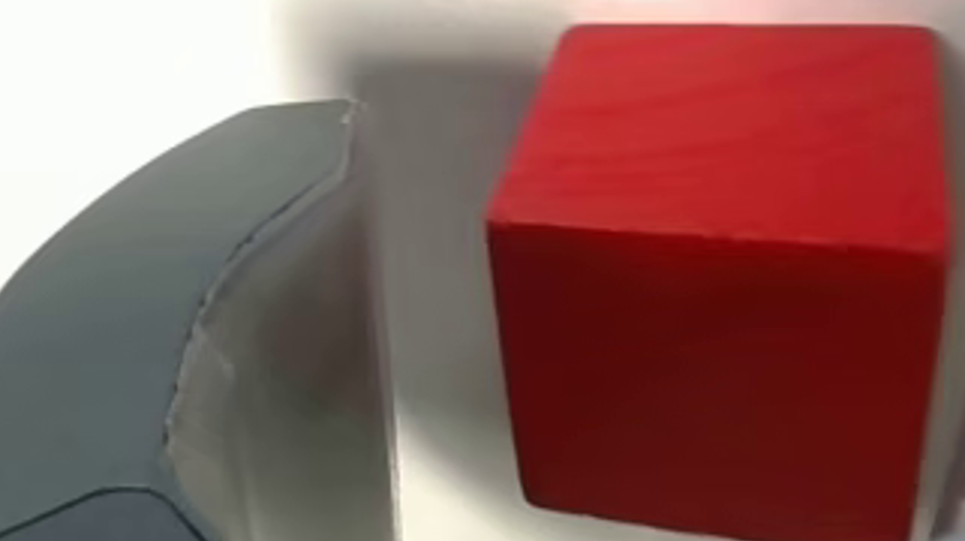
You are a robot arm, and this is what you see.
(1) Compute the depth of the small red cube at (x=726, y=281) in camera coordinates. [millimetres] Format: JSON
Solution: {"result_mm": 103}
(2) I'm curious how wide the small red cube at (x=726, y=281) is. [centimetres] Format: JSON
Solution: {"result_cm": 3.9}
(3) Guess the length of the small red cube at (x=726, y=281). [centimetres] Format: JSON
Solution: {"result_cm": 5.4}
